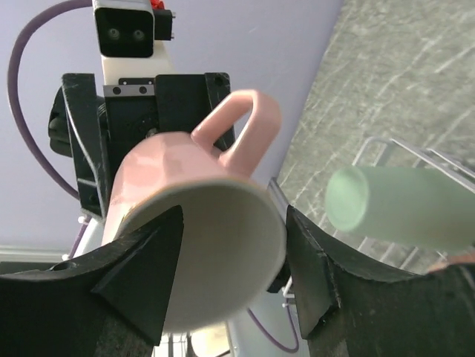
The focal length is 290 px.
Give me the side offset to the sage green cup, measured from the fingertips. A rough figure will do. Reply in plain English.
Answer: The lateral move that lines the hand up with the sage green cup is 15cm to the right.
Forward gap along the approach axis between gripper tips and the sage green cup? A rough figure will do. Reply in plain English.
Answer: The forward offset of the sage green cup from the gripper's fingertips along the approach axis is 6cm.
What distance is the pink mug from the robot's fingertips? A rough figure will do. Reply in plain English.
Answer: Measured at the fingertips, my distance to the pink mug is 2cm.
